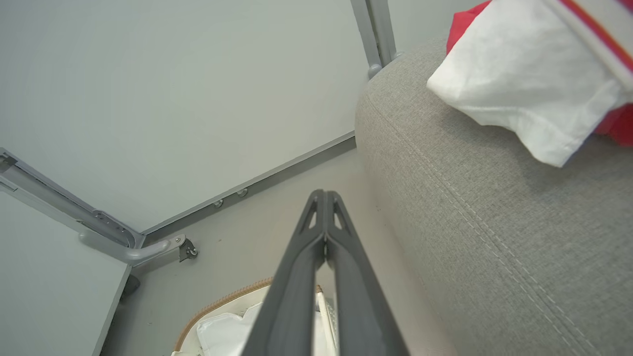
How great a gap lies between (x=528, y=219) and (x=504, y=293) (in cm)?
5.2

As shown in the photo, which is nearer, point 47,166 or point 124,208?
point 47,166

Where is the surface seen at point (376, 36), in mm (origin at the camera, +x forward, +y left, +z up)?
(595, -150, 349)

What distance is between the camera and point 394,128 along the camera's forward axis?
291 mm

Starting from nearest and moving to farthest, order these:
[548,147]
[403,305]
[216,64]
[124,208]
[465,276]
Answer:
[548,147] → [465,276] → [403,305] → [216,64] → [124,208]

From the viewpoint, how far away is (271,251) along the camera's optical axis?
663 millimetres

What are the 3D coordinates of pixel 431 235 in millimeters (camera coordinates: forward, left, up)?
(222, -107, -53)

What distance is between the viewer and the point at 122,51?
50.9 centimetres

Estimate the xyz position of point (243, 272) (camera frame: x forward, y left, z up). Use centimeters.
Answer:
(65.6, 19.6, -25.9)

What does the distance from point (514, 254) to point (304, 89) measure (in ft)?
1.91

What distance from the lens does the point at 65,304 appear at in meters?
0.56

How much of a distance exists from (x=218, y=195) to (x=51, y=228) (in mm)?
427

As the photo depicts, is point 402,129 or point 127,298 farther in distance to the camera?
point 127,298

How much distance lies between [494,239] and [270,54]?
0.57 metres

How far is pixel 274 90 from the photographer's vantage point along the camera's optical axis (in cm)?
62.6

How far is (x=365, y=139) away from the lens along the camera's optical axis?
1.188ft

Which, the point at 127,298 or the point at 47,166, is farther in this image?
the point at 127,298

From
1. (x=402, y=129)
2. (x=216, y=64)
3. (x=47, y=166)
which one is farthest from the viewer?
(x=47, y=166)

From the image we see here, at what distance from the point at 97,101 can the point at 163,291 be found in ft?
1.85

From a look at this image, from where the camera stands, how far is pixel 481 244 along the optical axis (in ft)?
0.58

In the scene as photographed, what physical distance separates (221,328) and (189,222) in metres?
0.57

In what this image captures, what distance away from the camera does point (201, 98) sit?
60.7 cm

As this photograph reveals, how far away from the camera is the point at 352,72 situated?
0.63m
